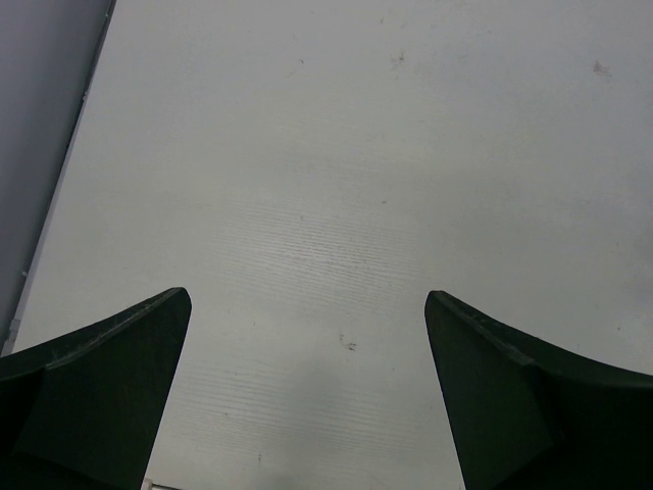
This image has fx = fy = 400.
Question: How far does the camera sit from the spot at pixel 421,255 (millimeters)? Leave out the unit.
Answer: 347

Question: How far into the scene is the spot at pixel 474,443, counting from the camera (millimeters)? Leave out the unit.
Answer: 103

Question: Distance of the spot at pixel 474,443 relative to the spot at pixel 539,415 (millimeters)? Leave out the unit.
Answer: 35

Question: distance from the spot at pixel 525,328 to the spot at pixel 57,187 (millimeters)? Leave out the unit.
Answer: 435

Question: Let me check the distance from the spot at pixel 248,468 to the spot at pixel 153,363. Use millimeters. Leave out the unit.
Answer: 248

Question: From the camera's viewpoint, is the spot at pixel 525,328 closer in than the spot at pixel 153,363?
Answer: Nope

